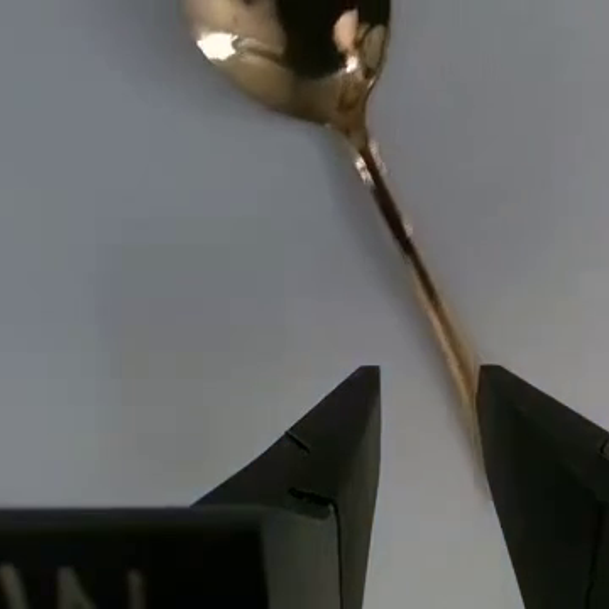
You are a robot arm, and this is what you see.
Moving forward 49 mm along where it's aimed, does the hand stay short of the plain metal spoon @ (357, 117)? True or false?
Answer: False.
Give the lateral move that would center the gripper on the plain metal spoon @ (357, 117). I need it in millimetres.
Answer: 18 mm to the left.
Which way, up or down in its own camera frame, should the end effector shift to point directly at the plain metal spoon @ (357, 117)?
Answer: Up.
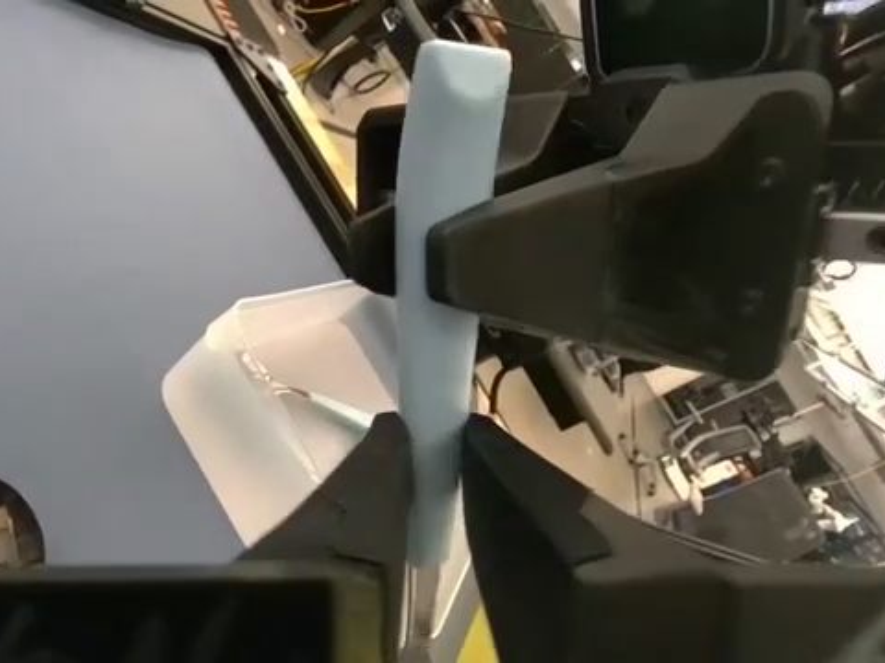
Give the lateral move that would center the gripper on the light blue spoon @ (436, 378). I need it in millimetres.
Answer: 1 mm to the left.
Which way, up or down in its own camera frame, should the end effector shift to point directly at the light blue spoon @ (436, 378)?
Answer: Up.
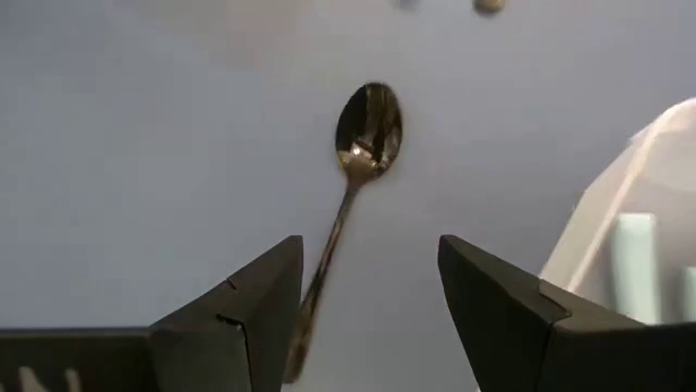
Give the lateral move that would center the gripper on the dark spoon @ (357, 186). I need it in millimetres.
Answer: 4 mm to the left.
